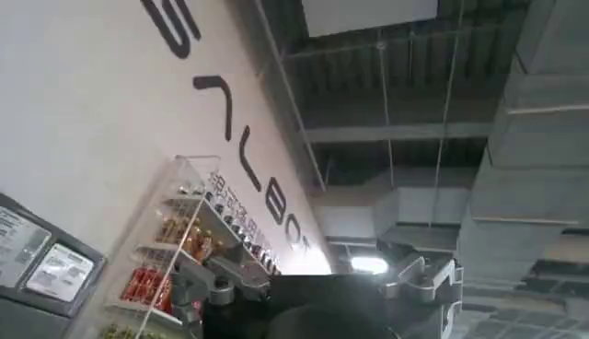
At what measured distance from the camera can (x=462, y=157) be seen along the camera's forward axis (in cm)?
342.0

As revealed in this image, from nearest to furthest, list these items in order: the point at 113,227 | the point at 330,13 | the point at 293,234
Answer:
the point at 113,227, the point at 330,13, the point at 293,234

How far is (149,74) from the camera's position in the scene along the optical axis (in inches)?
67.84

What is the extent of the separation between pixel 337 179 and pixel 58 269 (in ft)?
12.04

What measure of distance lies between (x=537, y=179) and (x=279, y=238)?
7.694 ft

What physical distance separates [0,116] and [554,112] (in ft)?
9.40

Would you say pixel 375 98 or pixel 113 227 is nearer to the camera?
pixel 113 227

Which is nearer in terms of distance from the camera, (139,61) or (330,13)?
(139,61)

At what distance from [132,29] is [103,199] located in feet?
3.05

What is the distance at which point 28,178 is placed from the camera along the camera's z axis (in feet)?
3.97

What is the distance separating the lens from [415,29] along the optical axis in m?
2.71

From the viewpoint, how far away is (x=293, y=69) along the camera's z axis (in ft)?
10.83

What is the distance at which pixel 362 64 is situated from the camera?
3.13 meters

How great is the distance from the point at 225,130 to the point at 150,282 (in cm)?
127.9

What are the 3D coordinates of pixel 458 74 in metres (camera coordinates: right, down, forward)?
(1.582, -0.972, 2.899)

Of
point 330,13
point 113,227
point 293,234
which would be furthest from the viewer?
point 293,234

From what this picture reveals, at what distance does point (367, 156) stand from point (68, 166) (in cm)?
330.1

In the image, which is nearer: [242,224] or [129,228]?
[129,228]

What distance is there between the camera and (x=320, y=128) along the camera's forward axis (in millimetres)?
3266

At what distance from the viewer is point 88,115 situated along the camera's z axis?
142.0cm

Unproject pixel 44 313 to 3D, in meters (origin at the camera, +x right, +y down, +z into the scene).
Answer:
(-0.466, 0.258, 0.549)

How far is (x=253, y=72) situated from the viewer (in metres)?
2.72

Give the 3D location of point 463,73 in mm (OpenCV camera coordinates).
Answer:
(1620, -977, 2885)
